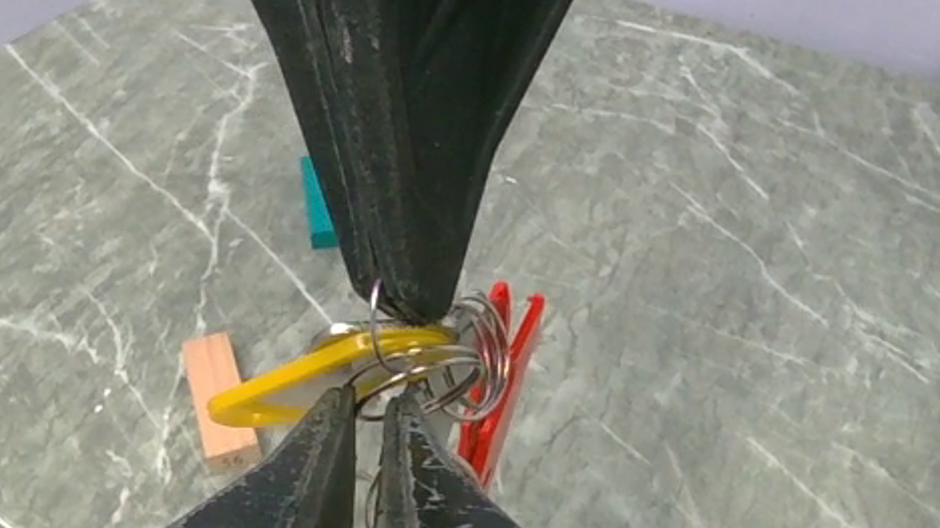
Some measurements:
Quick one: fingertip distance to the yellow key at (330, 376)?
Approximately 1.0 centimetres.
